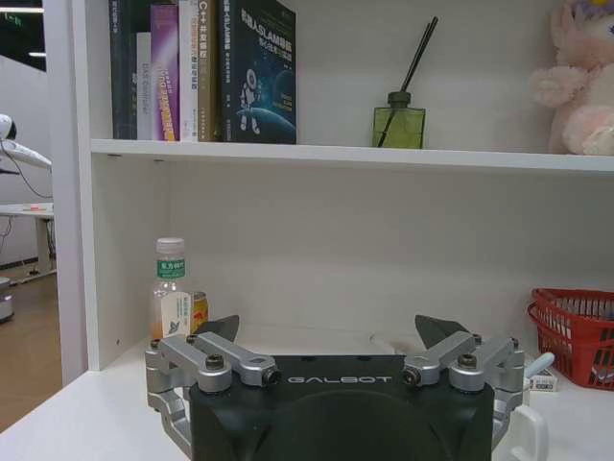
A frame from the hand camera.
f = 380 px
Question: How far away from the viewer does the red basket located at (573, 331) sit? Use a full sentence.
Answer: The red basket located at (573, 331) appears at a camera distance of 57.8 centimetres.

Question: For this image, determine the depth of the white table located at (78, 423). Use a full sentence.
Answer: From where the picture was taken, the white table located at (78, 423) is about 45.4 centimetres away.

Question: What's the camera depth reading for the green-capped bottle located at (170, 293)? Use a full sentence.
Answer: The green-capped bottle located at (170, 293) is at a depth of 56.0 centimetres.

